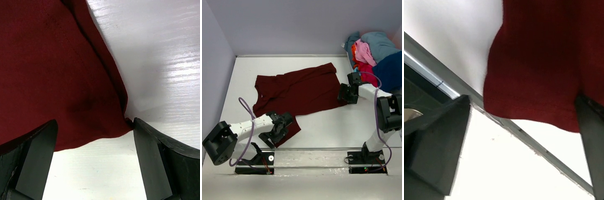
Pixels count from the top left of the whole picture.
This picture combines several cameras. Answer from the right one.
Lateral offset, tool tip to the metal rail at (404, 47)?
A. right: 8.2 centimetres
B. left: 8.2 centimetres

B

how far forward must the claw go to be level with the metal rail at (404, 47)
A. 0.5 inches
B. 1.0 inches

B

